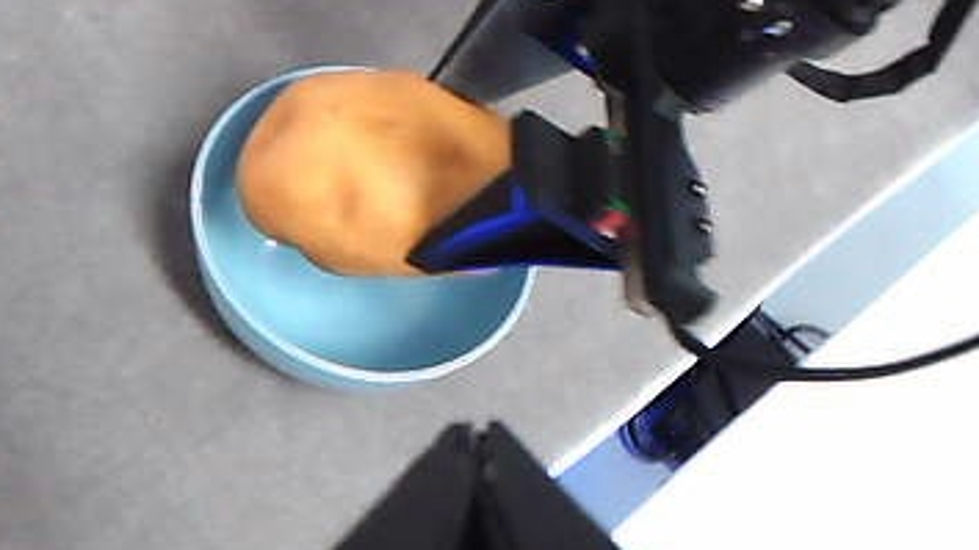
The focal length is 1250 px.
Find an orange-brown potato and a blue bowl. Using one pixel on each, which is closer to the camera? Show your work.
Orange-brown potato: pixel (358, 161), depth ~ 37.9 cm
Blue bowl: pixel (338, 333), depth ~ 45.2 cm
Depths: 37.9 < 45.2
Closer to the camera: orange-brown potato
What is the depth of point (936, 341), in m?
0.559
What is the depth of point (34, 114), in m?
0.454
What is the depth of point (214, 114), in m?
0.480
